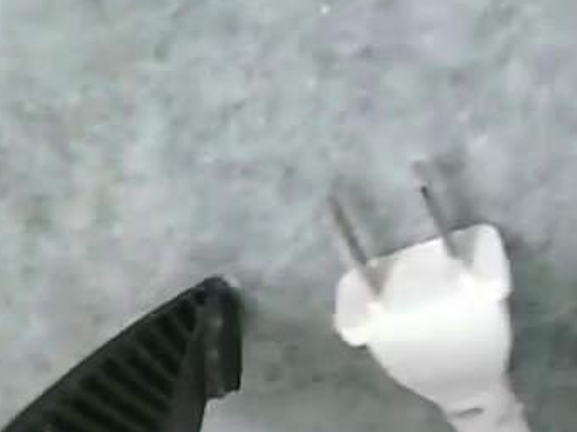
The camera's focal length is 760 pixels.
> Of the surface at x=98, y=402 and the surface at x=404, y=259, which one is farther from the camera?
Probably the surface at x=404, y=259.
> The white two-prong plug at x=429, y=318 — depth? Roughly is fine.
Maybe 5in.
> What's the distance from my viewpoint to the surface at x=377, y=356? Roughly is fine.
About 5in from the camera.
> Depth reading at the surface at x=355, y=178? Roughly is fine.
I'd say 5in.
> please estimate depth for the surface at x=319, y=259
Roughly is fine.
It's about 5in away.
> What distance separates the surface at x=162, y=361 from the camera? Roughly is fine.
It's about 4in away.
